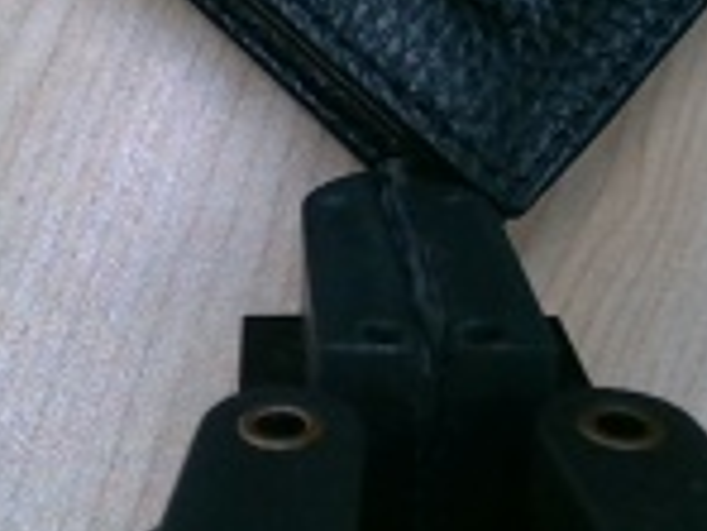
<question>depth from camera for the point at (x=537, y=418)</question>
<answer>0.075m</answer>
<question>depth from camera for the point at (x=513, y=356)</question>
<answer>0.078m</answer>
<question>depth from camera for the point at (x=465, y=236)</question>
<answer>0.088m</answer>
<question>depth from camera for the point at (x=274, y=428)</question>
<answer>0.074m</answer>
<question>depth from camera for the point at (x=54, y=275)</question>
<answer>0.112m</answer>
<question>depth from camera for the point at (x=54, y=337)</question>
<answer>0.111m</answer>
